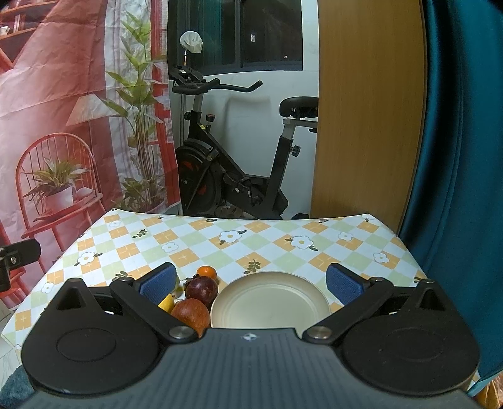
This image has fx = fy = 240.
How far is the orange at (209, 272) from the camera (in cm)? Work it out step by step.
True span ≈ 4.0 cm
Opposite edges: (197, 269), (217, 274)
Span in the image = √((217 − 197)² + (274 − 269)²) = 21 px
Depth = focal length × true span / span in the image = 240 × 4.0 / 21 = 45.7 cm
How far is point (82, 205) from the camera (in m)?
0.888
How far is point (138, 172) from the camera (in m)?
1.135
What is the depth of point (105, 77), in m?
0.801
